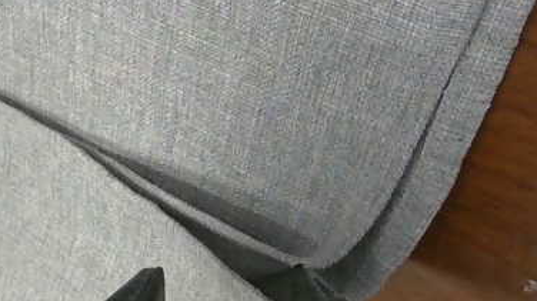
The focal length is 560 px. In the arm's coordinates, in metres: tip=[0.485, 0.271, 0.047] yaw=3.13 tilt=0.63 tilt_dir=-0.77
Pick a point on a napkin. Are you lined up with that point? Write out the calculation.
Napkin: pixel (192, 29)
Where the gripper would land if lowered vertically: (271, 229)
Gap right in the image ≈ -0.025 m
Gap up in the image ≈ 0.058 m
Image right, in the arm's axes = (cos(yaw), sin(yaw)) = (cos(3.13), sin(3.13)) = (-1.000, 0.012)
Image up, in the arm's axes = (-sin(yaw), cos(yaw)) = (-0.012, -1.000)
Move = gap right × image right + gap up × image up = -0.025 × (-1.000, 0.012) + 0.058 × (-0.012, -1.000) = (0.024, -0.058) m
Target = tip + move = (0.485, 0.271) + (0.024, -0.058) = (0.509, 0.213) m
Length of the move = √(0.024² + (-0.058)²) = 0.063 m
Lined up (within 0.02 m)? 0.063 ≥ 0.02, so no
